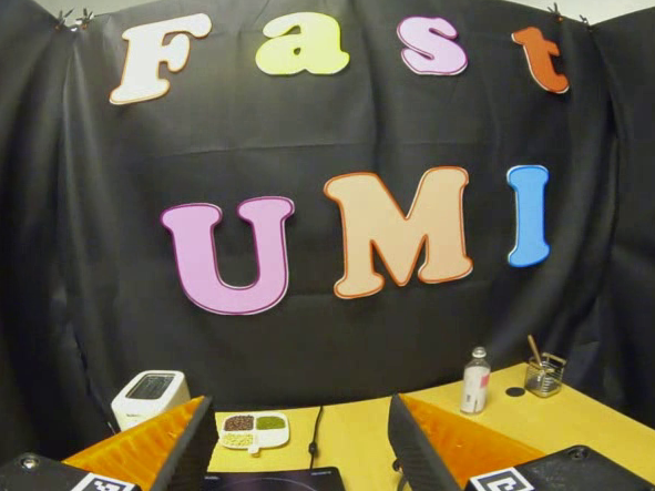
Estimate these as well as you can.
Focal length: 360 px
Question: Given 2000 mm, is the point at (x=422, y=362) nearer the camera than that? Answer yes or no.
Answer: yes

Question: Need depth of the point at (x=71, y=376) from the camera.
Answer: 667 mm

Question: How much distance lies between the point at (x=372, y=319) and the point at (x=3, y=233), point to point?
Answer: 871 mm

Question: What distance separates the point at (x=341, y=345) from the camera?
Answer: 774 mm

